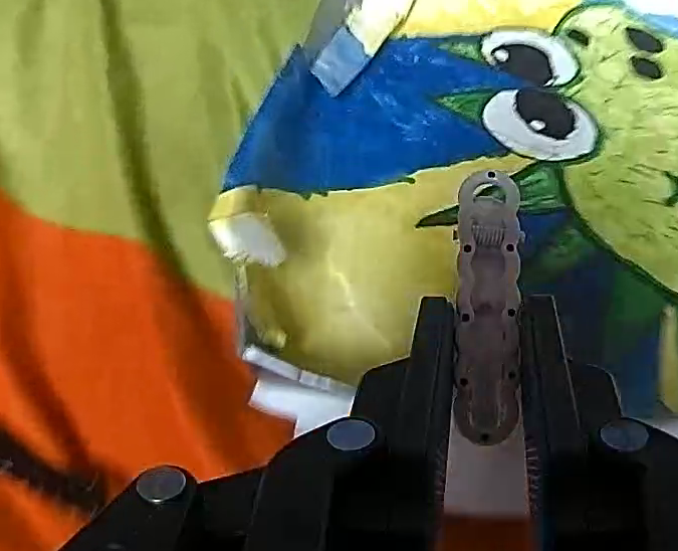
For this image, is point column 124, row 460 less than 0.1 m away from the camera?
nope
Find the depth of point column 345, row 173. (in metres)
Approximately 0.256 m.
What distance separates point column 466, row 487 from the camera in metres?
Roughly 0.206 m.
